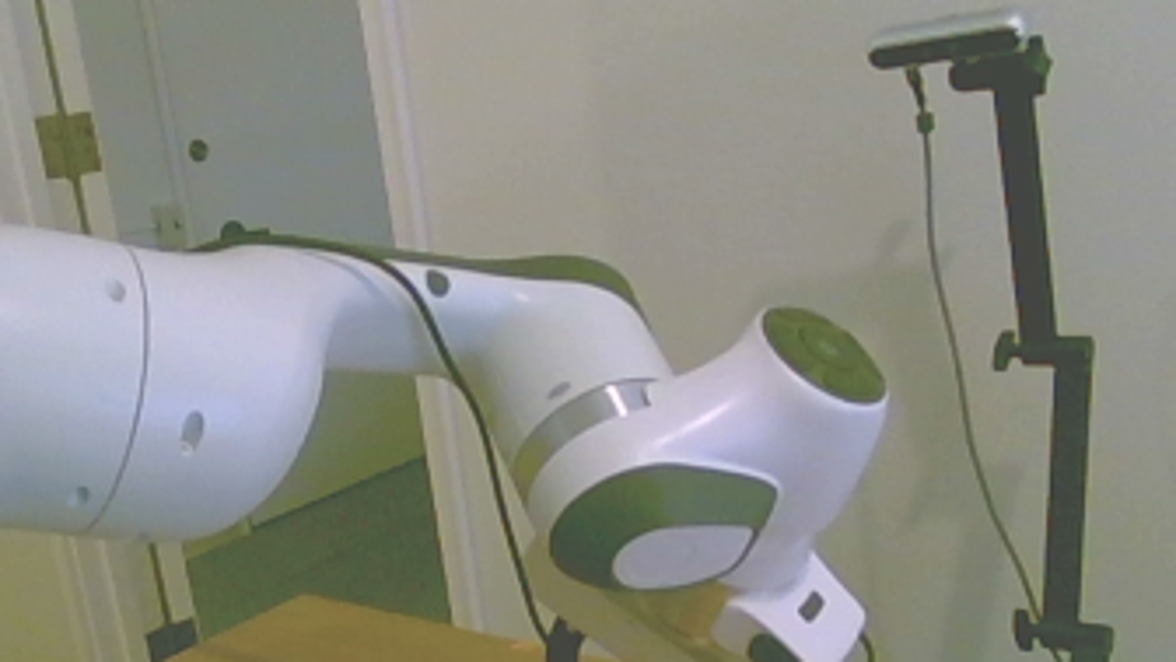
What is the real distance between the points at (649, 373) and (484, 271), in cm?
9.5
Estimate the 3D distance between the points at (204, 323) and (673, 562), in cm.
25.8
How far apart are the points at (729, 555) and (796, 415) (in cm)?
7.3
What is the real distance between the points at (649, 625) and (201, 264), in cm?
37.9
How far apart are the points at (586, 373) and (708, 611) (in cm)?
15.6
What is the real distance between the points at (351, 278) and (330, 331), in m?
0.055
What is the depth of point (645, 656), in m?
0.798
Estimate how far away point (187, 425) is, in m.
0.472
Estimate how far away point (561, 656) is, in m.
0.853
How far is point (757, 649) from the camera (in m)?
0.722
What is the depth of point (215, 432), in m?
0.479
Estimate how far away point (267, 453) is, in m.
0.497
